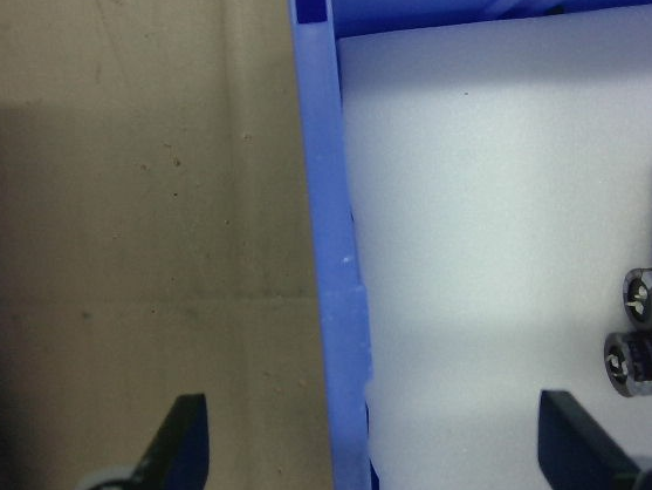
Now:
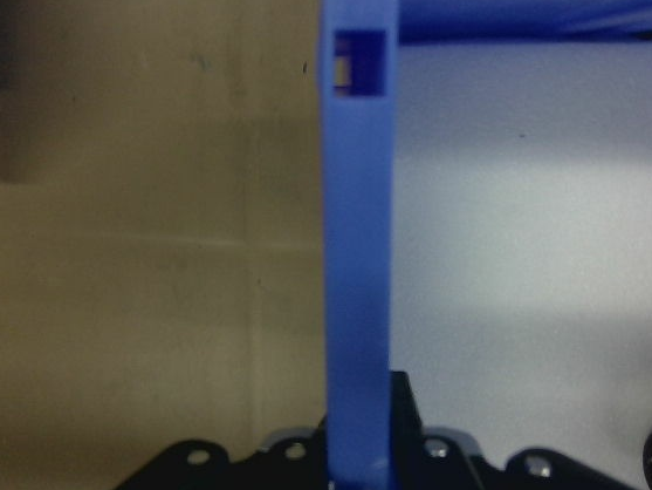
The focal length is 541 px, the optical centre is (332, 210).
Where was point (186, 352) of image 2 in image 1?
out of view
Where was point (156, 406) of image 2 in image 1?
out of view
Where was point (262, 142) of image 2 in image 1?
out of view
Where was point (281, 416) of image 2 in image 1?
out of view
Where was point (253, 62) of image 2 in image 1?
out of view
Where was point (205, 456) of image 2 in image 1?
on the gripper
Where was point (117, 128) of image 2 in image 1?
out of view
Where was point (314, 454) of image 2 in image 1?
on the gripper
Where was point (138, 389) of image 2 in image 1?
out of view
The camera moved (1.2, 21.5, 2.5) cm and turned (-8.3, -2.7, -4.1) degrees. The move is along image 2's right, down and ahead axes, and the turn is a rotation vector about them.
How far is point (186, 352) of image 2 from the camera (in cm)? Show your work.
Same point in image 1: out of view, so can't triangulate
Estimated depth ≈ 37.4 cm
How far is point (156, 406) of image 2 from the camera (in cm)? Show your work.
Same point in image 1: out of view, so can't triangulate
Estimated depth ≈ 38.9 cm
